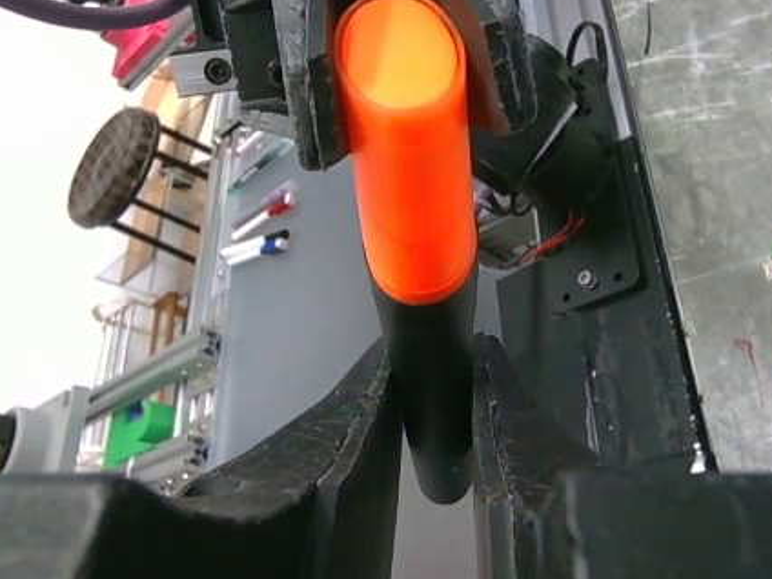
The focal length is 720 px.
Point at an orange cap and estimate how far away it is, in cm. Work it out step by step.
Position in the image: (399, 48)
Edge pixels: (352, 155), (468, 140)
Size in pixels = sqrt((468 - 352)^2 + (155 - 140)^2) = 117 px
Physical size: about 1.3 cm
Depth = focal length * physical size / size in pixels = 720 * 1.3 / 117 = 8.0 cm
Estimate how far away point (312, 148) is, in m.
0.082
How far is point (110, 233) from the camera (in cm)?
220.4
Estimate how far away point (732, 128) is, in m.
0.456
